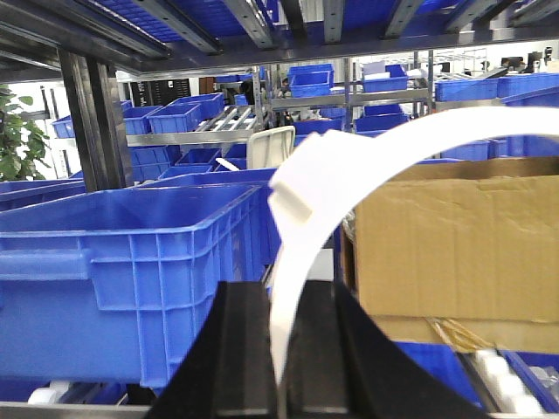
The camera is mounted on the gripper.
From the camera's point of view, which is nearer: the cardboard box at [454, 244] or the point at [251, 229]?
That's the cardboard box at [454, 244].
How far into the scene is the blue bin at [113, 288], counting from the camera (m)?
Estimated at 0.411 m.
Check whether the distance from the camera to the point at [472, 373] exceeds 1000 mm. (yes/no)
No.
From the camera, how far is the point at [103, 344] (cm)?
I'd say 42.9 cm.
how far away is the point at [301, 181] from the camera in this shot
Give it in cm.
It's about 11.3 cm away.
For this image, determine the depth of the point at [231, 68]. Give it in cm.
Close to 104.8 cm.
